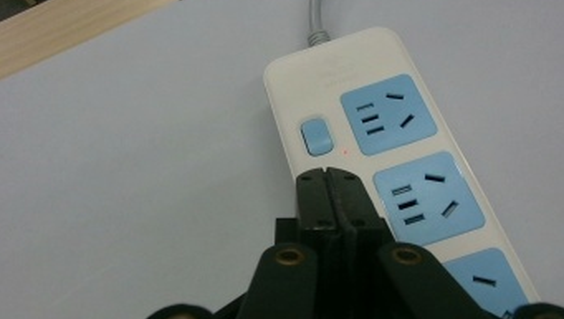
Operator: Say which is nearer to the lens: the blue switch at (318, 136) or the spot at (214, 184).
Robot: the blue switch at (318, 136)
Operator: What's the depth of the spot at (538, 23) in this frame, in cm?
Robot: 20.2 cm
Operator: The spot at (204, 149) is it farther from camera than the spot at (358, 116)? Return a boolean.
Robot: true
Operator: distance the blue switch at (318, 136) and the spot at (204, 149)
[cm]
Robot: 7.5 cm
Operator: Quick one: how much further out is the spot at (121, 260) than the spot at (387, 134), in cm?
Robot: 3.0 cm
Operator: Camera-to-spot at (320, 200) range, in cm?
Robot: 9.0 cm
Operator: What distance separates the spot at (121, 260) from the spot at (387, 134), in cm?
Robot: 14.6 cm
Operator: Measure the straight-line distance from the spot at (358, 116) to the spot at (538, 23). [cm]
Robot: 13.3 cm
